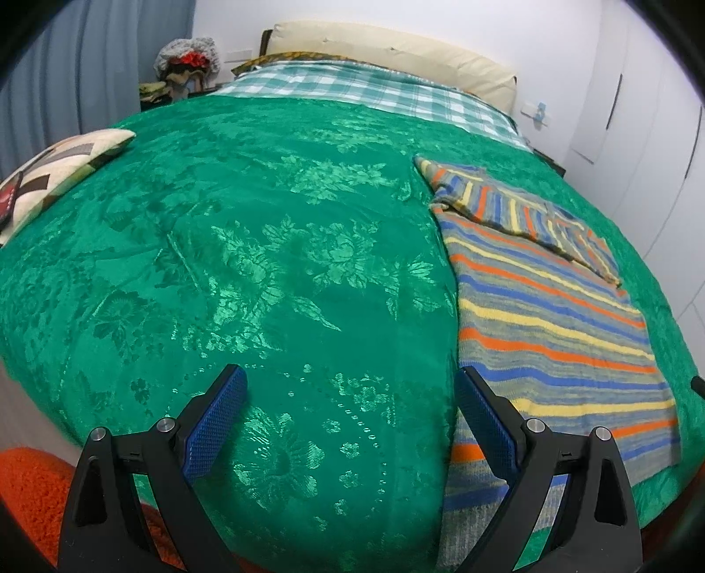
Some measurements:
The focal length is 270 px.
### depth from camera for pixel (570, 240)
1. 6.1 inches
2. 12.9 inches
2

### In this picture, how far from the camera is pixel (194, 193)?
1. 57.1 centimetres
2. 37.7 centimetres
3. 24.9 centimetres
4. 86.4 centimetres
3

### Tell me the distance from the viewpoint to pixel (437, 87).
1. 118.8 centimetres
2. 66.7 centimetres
1

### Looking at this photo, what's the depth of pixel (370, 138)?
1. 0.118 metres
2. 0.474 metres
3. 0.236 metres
2

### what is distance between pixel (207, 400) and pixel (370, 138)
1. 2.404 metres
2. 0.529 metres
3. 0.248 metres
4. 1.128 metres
2

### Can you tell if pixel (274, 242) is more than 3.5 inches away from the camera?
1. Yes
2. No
1

